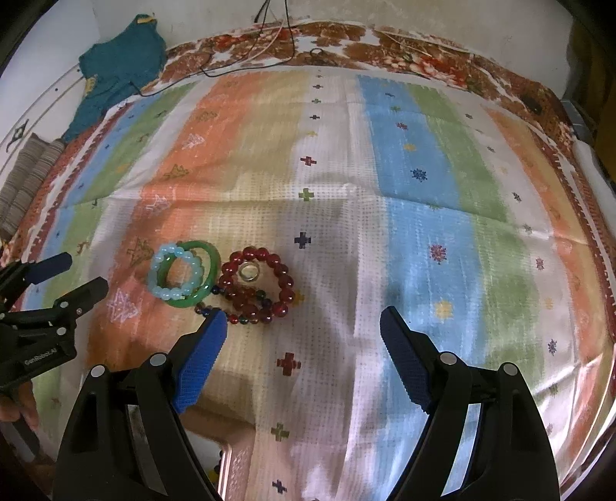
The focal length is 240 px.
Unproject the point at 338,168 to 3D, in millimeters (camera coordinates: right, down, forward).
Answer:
(37, -101, 272)

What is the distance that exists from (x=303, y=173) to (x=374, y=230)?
10.7cm

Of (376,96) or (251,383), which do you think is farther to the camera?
(376,96)

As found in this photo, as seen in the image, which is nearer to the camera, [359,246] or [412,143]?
[359,246]

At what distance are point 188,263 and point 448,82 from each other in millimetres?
739

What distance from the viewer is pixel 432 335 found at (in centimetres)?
18.4

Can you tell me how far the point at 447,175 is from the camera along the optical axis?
0.271 m

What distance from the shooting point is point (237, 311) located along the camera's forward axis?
0.202m

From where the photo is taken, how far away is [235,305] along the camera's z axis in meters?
0.202

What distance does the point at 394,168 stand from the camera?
274 mm

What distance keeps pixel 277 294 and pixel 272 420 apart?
110 millimetres

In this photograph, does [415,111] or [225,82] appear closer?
[415,111]

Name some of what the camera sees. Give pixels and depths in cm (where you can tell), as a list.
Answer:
- bracelets [223,279]
- striped cloth [404,193]: 25.4 cm

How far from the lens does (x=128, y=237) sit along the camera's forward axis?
23.7 centimetres

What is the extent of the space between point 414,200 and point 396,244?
70 mm

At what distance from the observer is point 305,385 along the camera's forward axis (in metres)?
0.165

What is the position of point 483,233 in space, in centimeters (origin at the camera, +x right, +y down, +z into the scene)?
(21.4, -2.2, 22.9)

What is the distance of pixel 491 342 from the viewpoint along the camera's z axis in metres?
0.175
